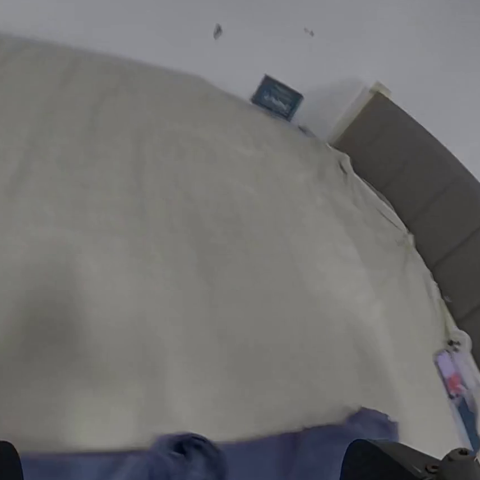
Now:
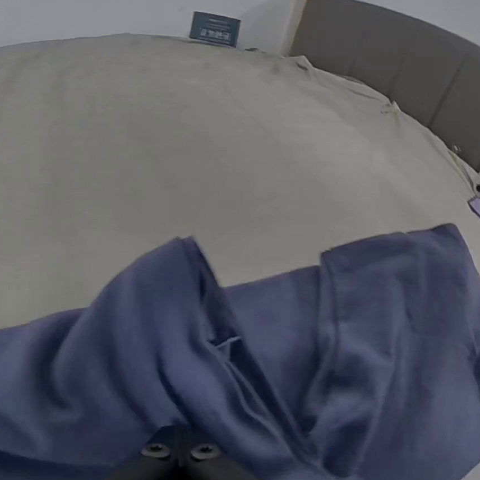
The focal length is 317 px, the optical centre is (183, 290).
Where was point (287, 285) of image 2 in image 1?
[274, 448]
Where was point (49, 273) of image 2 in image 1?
[135, 411]
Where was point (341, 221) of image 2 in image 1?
[324, 384]
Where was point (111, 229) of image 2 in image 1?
[176, 378]
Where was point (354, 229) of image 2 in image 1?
[330, 391]
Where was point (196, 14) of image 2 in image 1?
[265, 78]
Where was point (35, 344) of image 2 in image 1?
[133, 471]
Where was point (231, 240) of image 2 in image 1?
[249, 399]
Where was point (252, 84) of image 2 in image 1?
[297, 199]
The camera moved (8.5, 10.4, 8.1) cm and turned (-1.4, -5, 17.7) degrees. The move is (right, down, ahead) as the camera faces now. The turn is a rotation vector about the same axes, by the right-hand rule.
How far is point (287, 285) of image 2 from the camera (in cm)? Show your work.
In image 1: (274, 448)
Lens distortion: too large to triangulate
Depth ≈ 17.9 cm
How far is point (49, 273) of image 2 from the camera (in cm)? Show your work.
In image 1: (135, 411)
Lens distortion: too large to triangulate
Depth ≈ 16.3 cm
